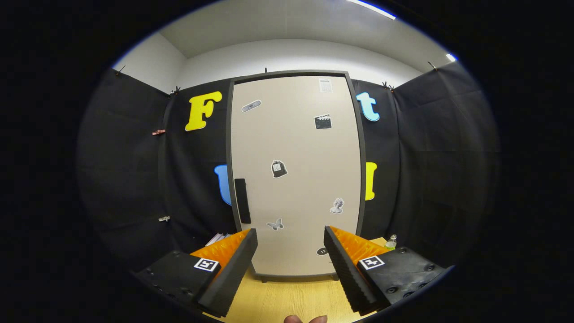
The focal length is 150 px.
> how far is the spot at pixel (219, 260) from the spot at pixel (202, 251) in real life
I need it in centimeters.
1.9 cm.
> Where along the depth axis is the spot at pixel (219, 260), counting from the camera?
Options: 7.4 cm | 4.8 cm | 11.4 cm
7.4 cm
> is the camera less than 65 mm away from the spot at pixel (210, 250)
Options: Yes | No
No
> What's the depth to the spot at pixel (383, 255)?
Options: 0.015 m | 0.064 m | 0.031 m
0.064 m
